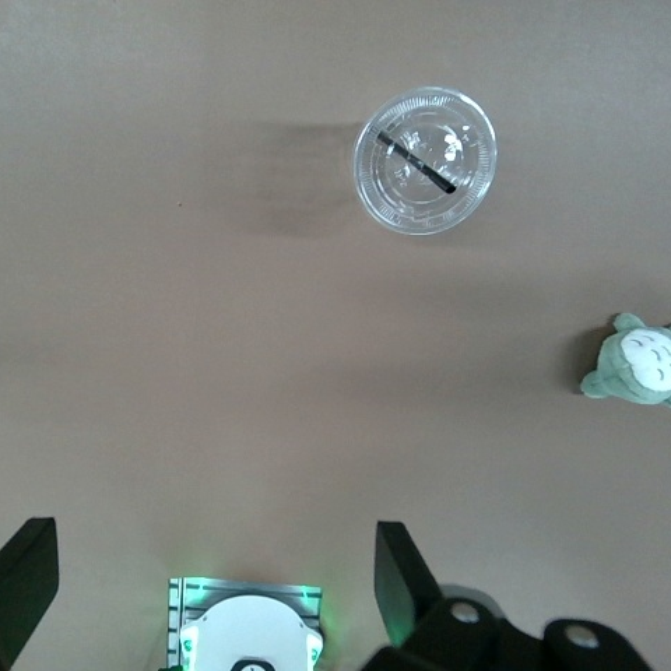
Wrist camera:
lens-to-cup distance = 38.0 cm
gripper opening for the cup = 9.8 cm
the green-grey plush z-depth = 50.7 cm
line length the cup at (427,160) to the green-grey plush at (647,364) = 31.8 cm
